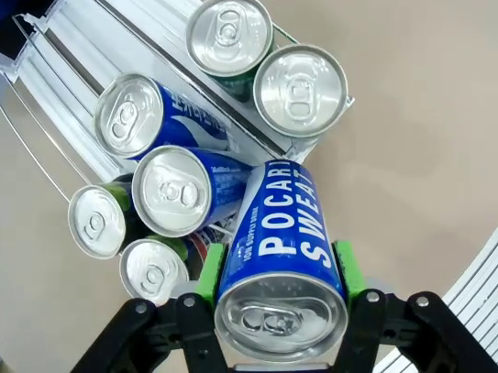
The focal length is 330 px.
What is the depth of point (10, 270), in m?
0.34
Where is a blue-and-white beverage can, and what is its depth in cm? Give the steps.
Position in the image: (185, 189)
Endpoints: (185, 235), (195, 148)
Span in the image = sqrt((195 - 185)**2 + (235 - 148)**2) = 88 px
True span ~ 5.0 cm
Distance = focal length * true span / span in the image = 330 * 5.0 / 88 = 18.8 cm
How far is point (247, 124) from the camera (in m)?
0.32
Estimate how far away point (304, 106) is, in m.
0.18
